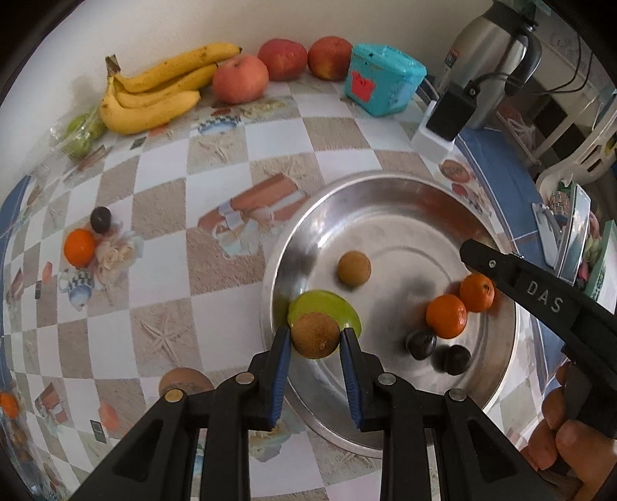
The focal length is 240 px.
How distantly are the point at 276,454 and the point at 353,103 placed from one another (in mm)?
401

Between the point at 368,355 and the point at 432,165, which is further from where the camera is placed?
the point at 432,165

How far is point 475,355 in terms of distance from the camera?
0.180 meters

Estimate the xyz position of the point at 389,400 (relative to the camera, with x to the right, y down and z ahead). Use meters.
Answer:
(0.026, 0.044, 0.070)

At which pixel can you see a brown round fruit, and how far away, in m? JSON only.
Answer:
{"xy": [315, 334], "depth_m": 0.114}

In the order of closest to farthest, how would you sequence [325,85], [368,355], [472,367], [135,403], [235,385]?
1. [235,385]
2. [368,355]
3. [135,403]
4. [472,367]
5. [325,85]

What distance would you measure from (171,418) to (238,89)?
30.9cm

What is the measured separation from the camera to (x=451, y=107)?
177 mm

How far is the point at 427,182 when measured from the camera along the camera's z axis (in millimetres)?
191

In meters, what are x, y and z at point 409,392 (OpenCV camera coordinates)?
(0.033, 0.042, 0.069)

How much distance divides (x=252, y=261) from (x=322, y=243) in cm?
5.8

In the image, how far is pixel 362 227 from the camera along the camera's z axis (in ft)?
0.664

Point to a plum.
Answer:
(100,219)

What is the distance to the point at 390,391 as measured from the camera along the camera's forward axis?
0.233 ft

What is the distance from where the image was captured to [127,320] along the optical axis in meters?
0.161

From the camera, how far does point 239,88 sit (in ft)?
0.690

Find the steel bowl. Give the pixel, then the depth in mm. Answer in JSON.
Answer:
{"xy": [385, 189], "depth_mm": 193}

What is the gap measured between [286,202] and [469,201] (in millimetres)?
217

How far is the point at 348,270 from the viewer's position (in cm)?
17.4

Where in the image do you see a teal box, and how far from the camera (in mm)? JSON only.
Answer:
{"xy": [383, 84], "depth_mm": 206}

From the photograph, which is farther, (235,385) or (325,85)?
(325,85)

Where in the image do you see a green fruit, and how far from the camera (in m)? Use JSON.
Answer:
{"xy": [328, 304], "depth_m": 0.151}
